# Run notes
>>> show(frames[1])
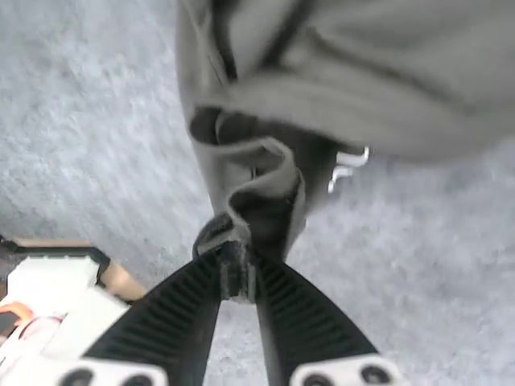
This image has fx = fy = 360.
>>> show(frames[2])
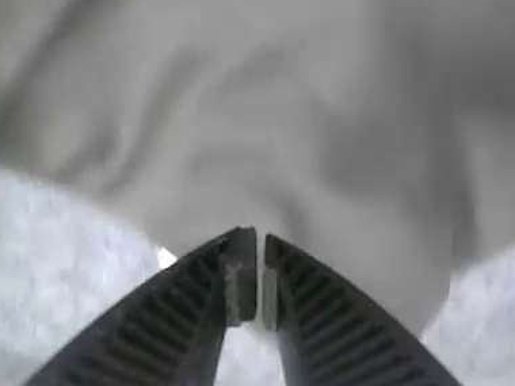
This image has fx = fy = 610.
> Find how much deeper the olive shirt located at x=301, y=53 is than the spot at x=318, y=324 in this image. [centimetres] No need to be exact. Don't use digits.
Six centimetres.
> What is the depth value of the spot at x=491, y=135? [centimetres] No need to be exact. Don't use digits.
Seventeen centimetres.
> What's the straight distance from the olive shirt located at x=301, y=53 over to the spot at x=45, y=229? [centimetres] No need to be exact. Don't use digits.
Eleven centimetres.
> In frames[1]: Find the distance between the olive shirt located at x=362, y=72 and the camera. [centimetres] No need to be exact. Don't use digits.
Fifteen centimetres.
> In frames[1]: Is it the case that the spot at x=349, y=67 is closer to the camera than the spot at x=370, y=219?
Yes.
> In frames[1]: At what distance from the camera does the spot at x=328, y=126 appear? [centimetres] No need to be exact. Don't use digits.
Sixteen centimetres.
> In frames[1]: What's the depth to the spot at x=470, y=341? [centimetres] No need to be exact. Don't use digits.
Twenty-three centimetres.
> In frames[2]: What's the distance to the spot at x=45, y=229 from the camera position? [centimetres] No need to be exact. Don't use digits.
Twenty-two centimetres.
